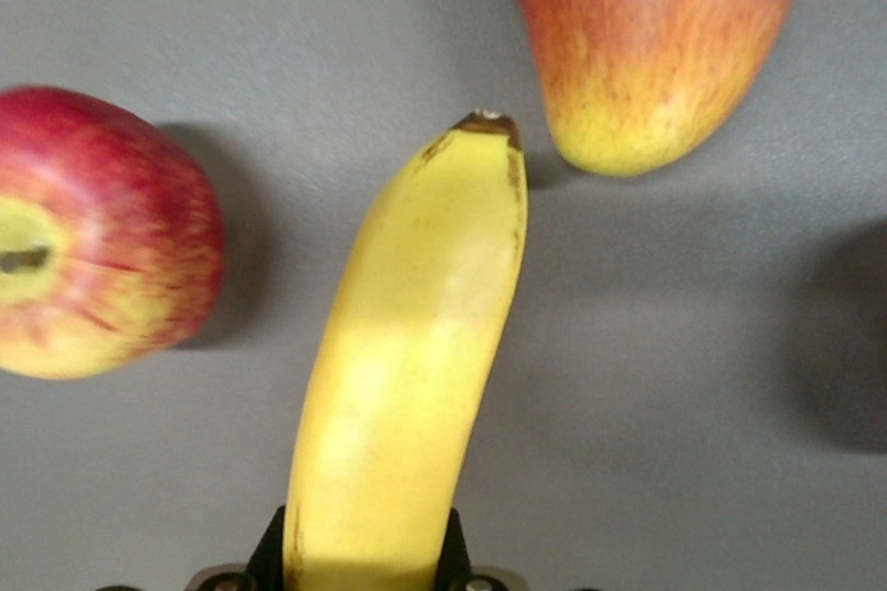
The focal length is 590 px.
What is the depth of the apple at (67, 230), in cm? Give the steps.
True size ≈ 6.7 cm
Opposite edges: (67, 90), (67, 377)
Size in the image = 377 - 90 = 287 px
Depth = focal length · true size / size in the image = 590 · 6.7 / 287 = 13.8 cm
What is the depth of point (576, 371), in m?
0.193
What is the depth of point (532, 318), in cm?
19.0
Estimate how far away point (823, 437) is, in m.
0.191
